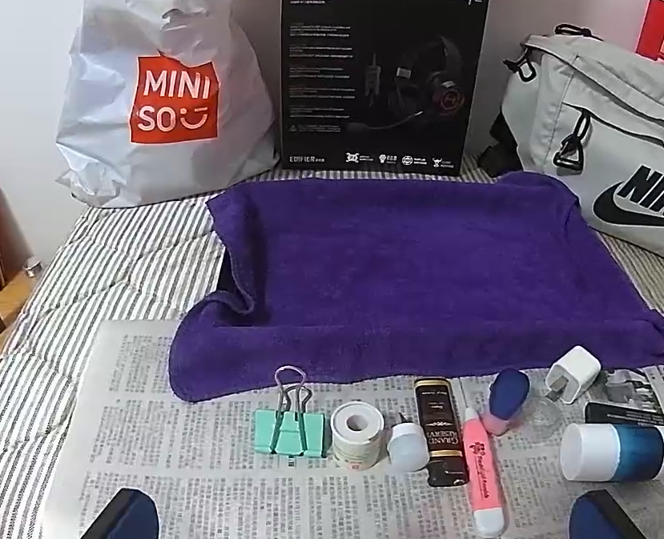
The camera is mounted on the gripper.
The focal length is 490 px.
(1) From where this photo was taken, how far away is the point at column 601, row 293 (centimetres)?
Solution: 38.7 centimetres
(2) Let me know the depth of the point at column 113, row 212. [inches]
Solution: 20.2 inches
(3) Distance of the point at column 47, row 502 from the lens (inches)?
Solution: 9.5 inches
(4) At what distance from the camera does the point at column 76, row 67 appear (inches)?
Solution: 16.6 inches
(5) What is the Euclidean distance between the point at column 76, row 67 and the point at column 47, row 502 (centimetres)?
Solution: 39.9 centimetres
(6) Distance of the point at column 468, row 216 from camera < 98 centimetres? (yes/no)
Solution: yes
